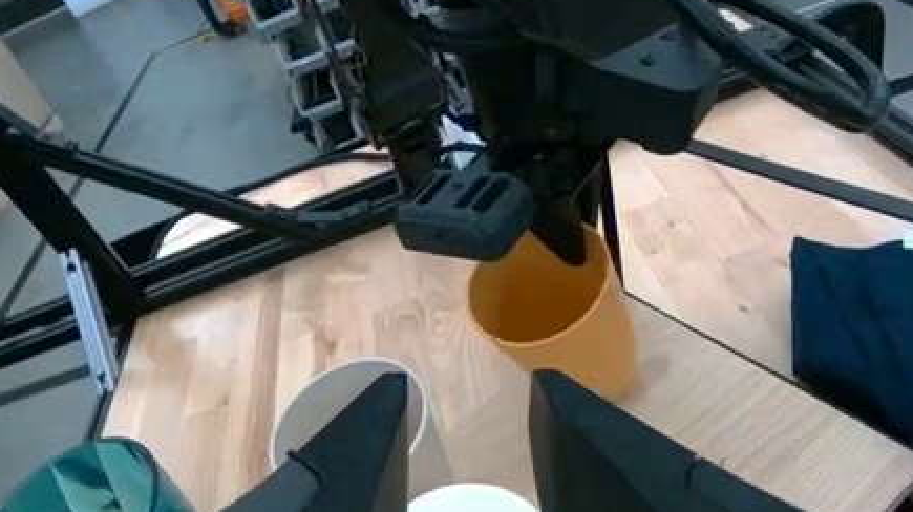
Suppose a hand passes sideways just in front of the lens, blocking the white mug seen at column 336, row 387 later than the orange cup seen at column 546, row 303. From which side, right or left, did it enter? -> right
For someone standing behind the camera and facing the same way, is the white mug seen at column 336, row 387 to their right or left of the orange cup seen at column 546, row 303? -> left
